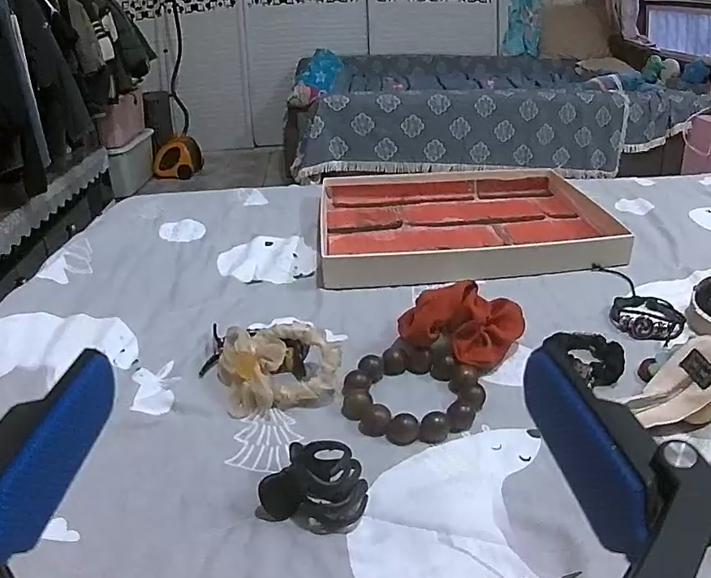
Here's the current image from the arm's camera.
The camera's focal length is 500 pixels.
Prompt: From the camera, how far is the tray @ [478, 257]? In cm, please.
Response: Measured from the camera, the tray @ [478, 257] is 46.9cm away.

Prompt: I'm trying to tell which is farther from the camera, the surface at [633, 66] or the cream scrunchie @ [277, 368].
Response: Of the surface at [633, 66] and the cream scrunchie @ [277, 368], the camera is farther from the surface at [633, 66].

Prompt: Please compare the surface at [545, 28] and the orange scrunchie @ [462, 319] and say which is nearer to the camera.
Response: Checking the surface at [545, 28] against the orange scrunchie @ [462, 319], the one with less depth is the orange scrunchie @ [462, 319].

Prompt: The tray @ [478, 257] from the surface at [633, 66], distance? In cm, please.
Response: The direct distance between the tray @ [478, 257] and the surface at [633, 66] works out to 354.0cm.

Prompt: Which is at a greater distance from the camera, the surface at [374, 324] or the surface at [207, 135]?
Response: Between the surface at [374, 324] and the surface at [207, 135], the object deeper in the scene is the surface at [207, 135].

Prompt: Checking: how far is the orange scrunchie @ [462, 319] from the cream scrunchie @ [277, 368]? In cm, please.
Response: Between the orange scrunchie @ [462, 319] and the cream scrunchie @ [277, 368], the distance is 13.4cm.

Prompt: What depth does the camera see the surface at [575, 541] at? In cm, please.
Response: Relative to the camera, the surface at [575, 541] sits at a depth of 22.8cm.

Prompt: How far do you reckon the surface at [545, 28] is from the surface at [374, 324]? In cm, please.
Response: Measured in 3D, the distance from the surface at [545, 28] to the surface at [374, 324] is 383.6cm.

